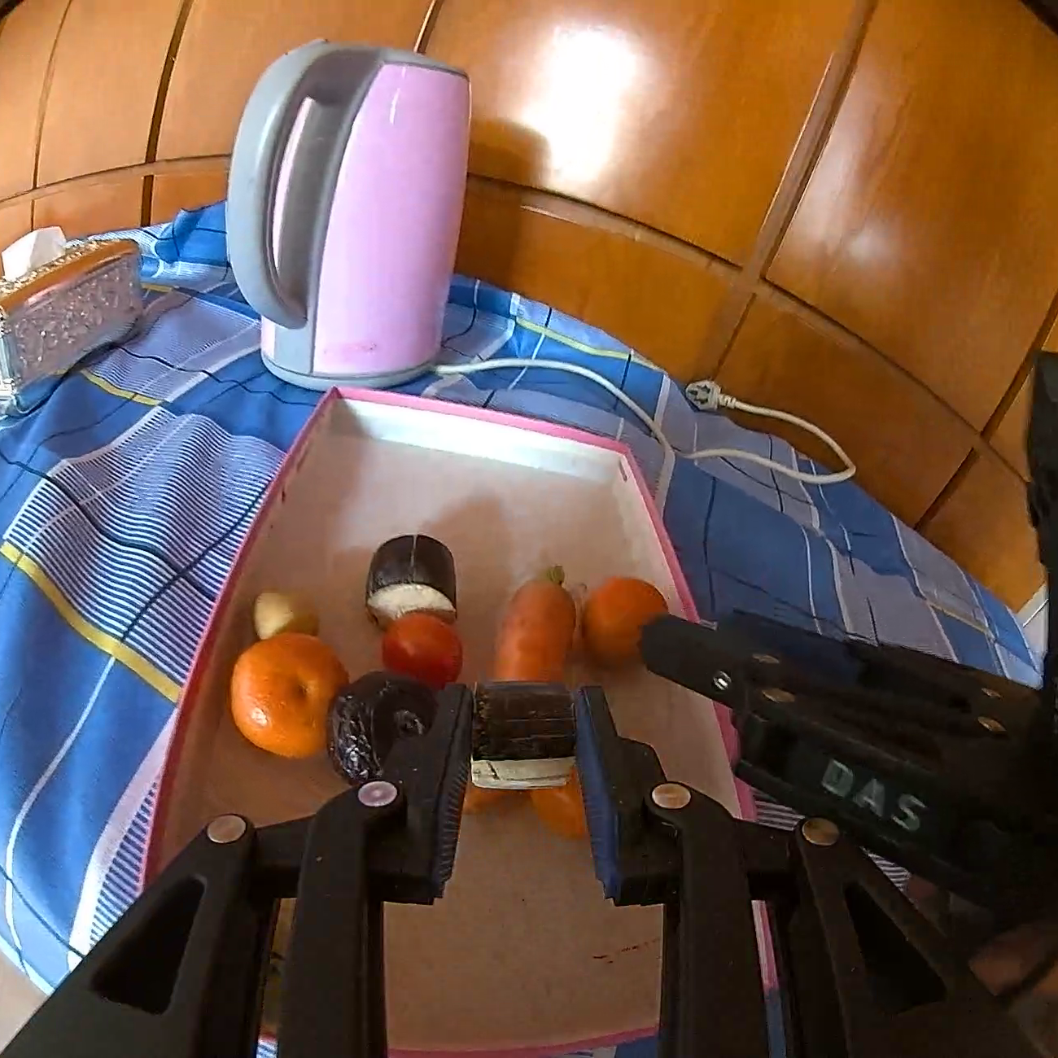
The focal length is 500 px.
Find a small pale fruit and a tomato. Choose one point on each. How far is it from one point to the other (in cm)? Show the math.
Small pale fruit: pixel (284, 614), depth ~ 16.1 cm
Tomato: pixel (423, 646), depth ~ 16.9 cm
Offset across the image ~ 5.0 cm
Depth offset = 16.9 - 16.1 = 0.8 cm
Total distance = sqrt(offset across the image**2 + depth offset**2) = sqrt(5.0**2 + 0.8**2) = 5.1 cm
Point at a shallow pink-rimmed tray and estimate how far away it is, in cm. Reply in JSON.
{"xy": [476, 424], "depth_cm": 28.6}
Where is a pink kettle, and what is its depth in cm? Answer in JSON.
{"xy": [370, 219], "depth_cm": 23.7}
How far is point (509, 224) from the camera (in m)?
0.41
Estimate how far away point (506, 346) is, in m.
0.46
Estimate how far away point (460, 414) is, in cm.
28.4
